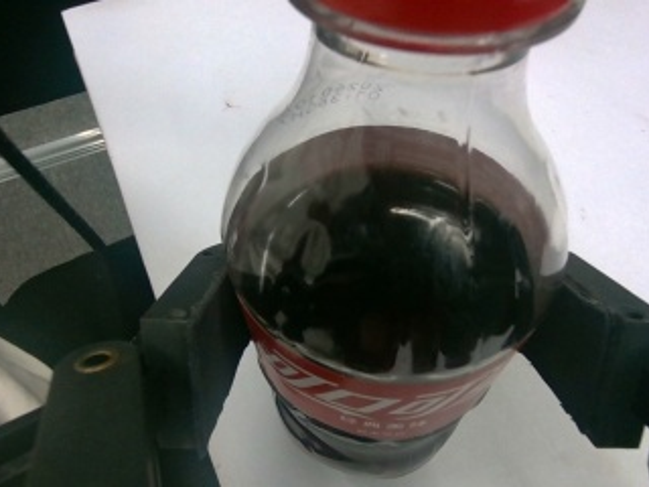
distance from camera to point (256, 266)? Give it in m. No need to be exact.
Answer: 0.08 m
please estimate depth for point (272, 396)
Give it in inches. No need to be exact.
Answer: 7 in
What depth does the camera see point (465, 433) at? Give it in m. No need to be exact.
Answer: 0.17 m
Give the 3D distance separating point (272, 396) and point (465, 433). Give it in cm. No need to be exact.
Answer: 8 cm
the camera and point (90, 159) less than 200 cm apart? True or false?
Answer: True
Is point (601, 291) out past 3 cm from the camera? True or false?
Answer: True
